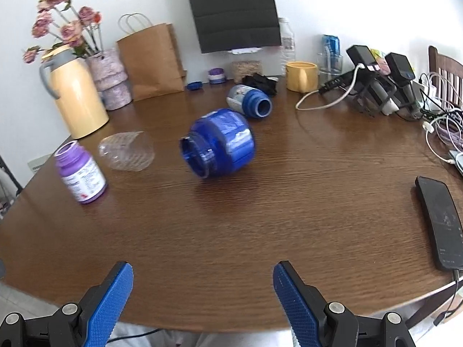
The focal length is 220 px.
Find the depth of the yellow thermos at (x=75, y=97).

Depth: 20.6 inches.

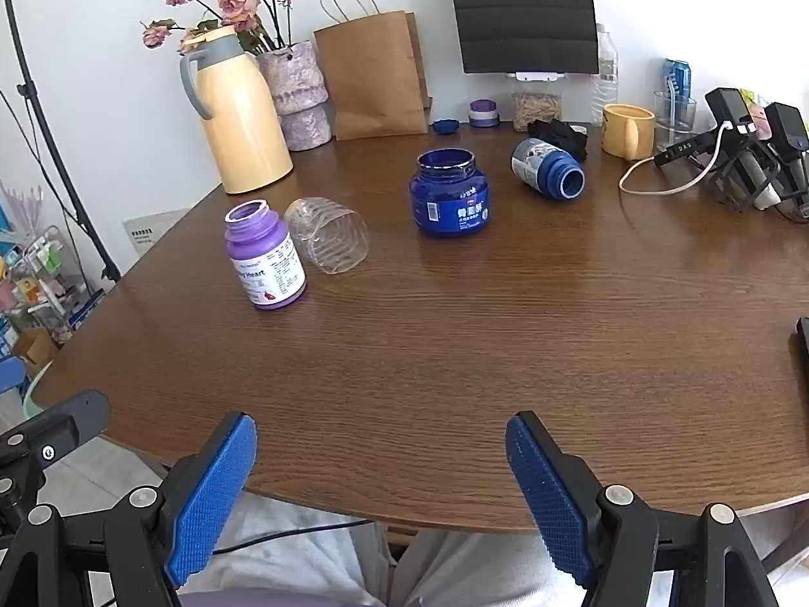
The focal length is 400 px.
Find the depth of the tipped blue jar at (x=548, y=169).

Depth: 16.9 inches.

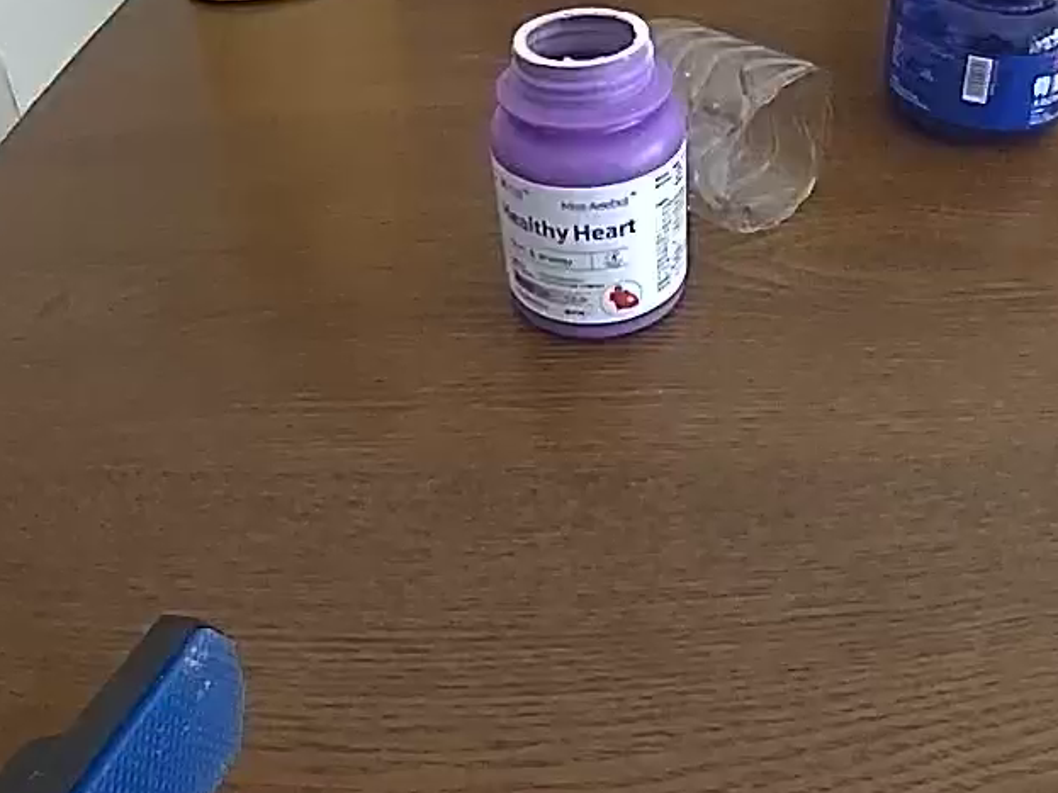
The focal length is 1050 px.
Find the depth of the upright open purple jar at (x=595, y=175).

Depth: 12.2 inches.

